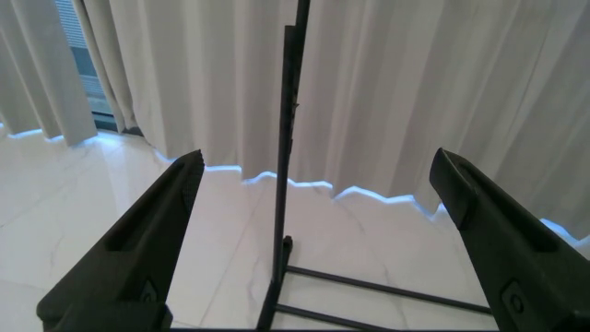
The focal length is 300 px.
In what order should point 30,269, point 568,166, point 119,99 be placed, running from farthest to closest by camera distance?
point 119,99
point 568,166
point 30,269

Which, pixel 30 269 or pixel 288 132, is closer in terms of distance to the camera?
pixel 288 132

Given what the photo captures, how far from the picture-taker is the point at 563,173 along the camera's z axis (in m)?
1.153

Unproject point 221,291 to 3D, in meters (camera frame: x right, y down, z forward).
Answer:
(-0.217, 0.370, 0.899)

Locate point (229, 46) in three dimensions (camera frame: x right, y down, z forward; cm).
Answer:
(-24.8, -47.3, 114.2)

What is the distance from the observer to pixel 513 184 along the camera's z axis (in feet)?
4.022

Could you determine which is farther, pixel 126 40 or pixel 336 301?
pixel 126 40

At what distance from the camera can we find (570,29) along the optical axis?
2.998ft

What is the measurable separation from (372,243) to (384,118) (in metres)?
0.488

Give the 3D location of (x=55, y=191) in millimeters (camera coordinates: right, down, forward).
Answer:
(-961, 88, 1191)

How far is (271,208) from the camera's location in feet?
4.041

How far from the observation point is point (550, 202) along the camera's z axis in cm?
123.5

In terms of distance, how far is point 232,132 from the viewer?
134.1cm

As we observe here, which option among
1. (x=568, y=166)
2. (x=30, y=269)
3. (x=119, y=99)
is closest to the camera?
(x=30, y=269)

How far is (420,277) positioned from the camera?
1.009 meters

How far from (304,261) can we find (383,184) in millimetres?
530

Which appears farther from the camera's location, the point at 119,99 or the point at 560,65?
the point at 119,99

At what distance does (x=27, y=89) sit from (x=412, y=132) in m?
1.725

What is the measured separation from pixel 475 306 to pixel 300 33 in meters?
0.948

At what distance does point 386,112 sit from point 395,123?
0.058 metres

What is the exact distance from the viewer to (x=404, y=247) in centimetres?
111.7

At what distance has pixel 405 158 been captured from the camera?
124.3 cm

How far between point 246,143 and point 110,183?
605 millimetres
